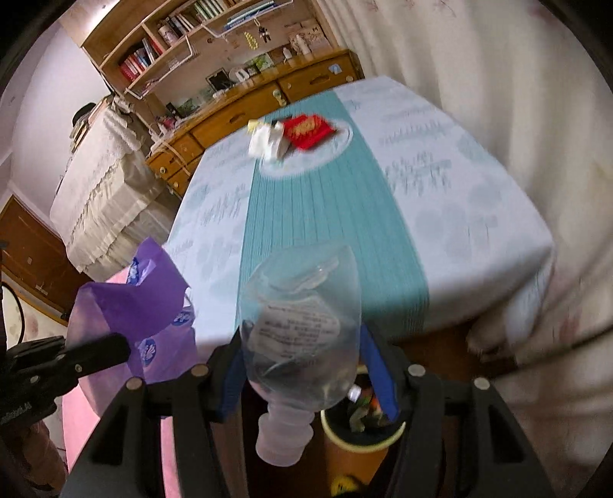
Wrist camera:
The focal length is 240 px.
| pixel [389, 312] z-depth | 0.23 metres |
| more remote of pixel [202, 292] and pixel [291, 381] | pixel [202, 292] |
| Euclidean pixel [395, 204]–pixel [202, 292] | 0.30 metres |
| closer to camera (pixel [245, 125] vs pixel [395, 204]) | pixel [395, 204] |
